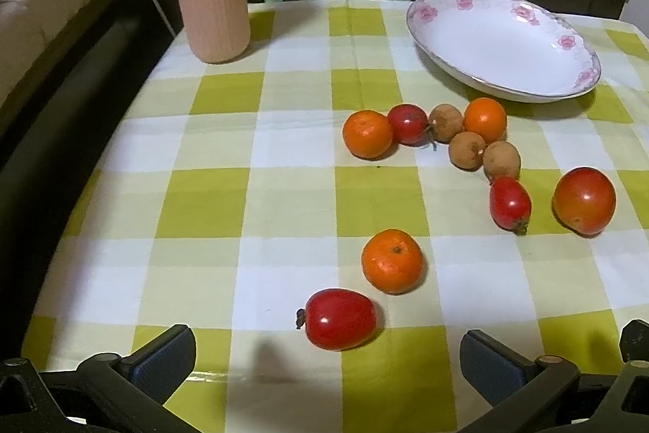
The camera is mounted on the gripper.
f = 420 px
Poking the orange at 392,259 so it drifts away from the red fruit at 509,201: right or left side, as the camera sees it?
Right
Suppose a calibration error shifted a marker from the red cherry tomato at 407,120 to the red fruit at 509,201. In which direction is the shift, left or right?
Right
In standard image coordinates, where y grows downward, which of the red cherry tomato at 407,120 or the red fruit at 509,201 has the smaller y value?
The red cherry tomato
